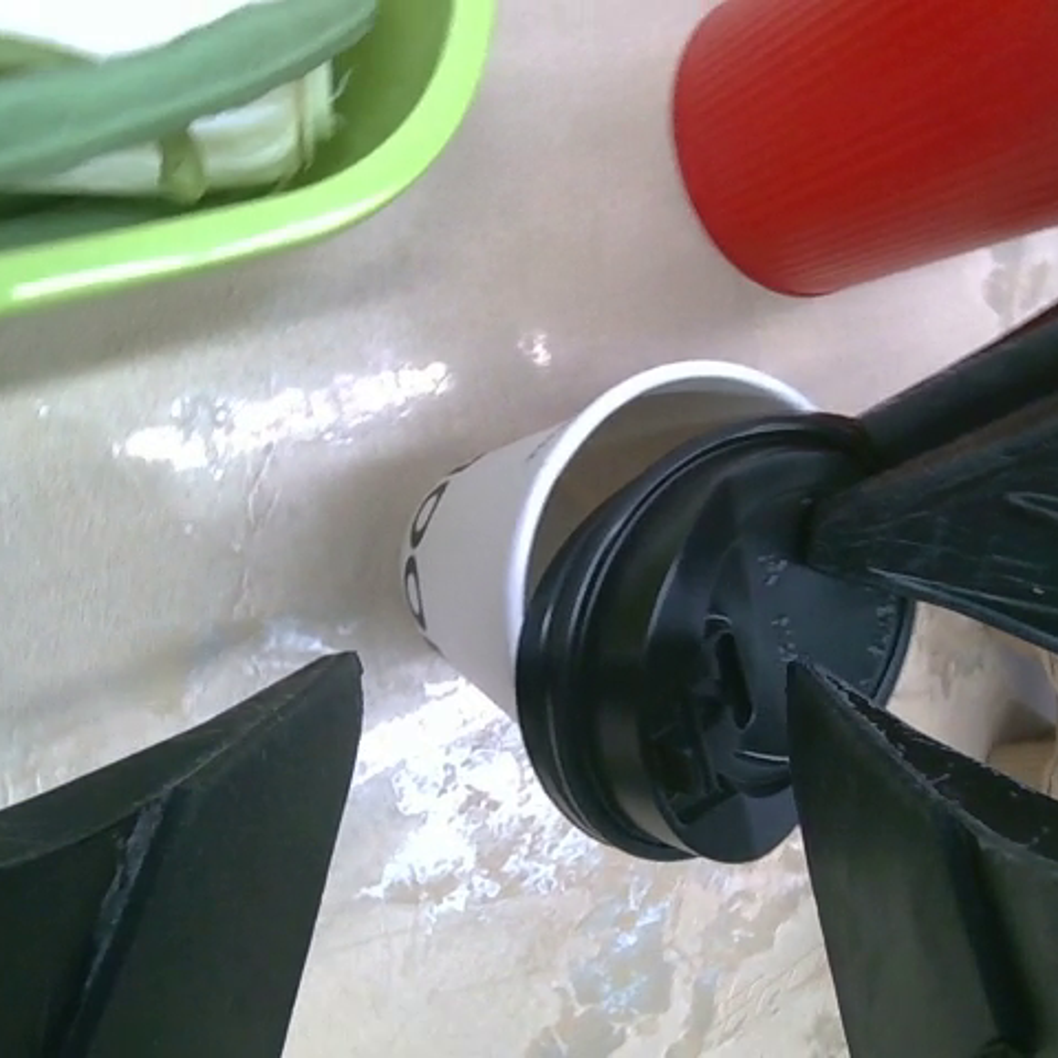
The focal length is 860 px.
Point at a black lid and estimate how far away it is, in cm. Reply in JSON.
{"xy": [671, 618], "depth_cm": 14.5}
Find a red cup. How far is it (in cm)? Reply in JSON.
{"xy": [865, 137], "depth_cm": 22.7}
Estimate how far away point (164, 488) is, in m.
0.21
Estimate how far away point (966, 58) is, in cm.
19.4
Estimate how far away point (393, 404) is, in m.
0.24
